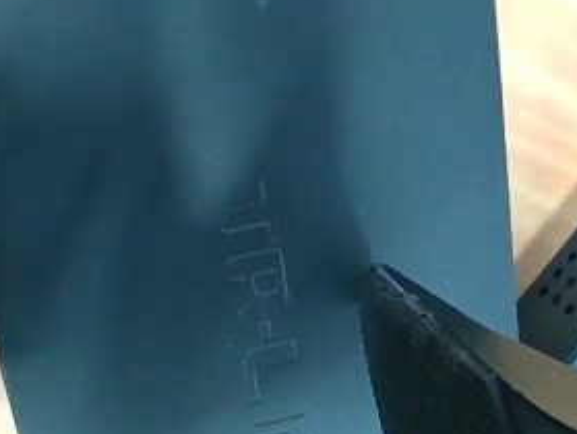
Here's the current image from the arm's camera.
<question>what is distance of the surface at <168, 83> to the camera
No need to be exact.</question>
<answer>Looks like 132 millimeters.</answer>
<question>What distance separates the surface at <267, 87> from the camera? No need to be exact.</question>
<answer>It's about 136 millimeters away.</answer>
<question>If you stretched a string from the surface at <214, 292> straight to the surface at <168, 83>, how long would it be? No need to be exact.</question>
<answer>The distance is about 39 millimeters.</answer>
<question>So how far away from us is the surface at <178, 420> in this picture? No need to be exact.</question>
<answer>The depth is 152 millimeters.</answer>
